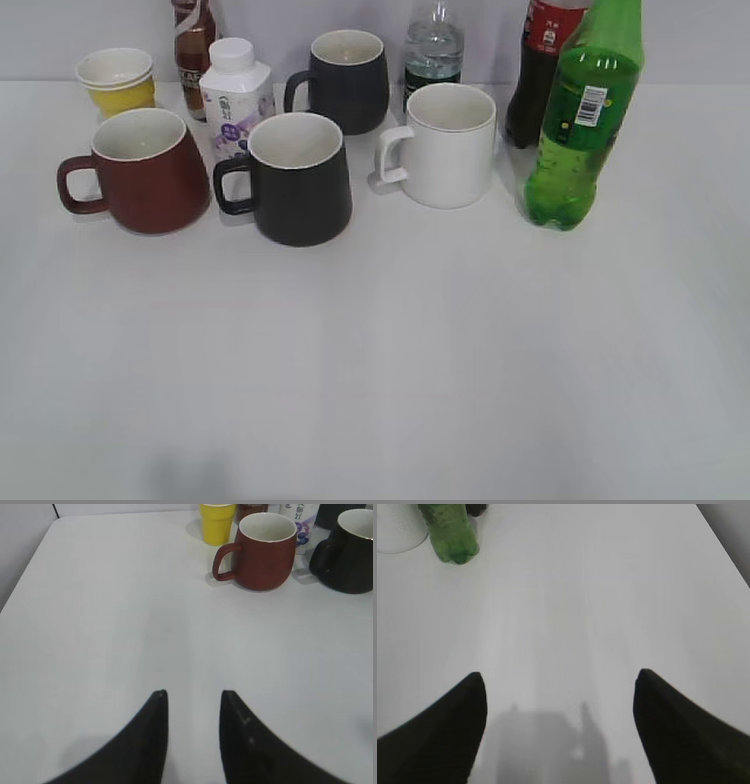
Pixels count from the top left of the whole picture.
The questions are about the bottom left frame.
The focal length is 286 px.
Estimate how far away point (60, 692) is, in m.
0.325
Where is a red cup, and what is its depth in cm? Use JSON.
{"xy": [262, 551], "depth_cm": 37.4}
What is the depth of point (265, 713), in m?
0.298
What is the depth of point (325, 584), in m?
0.428
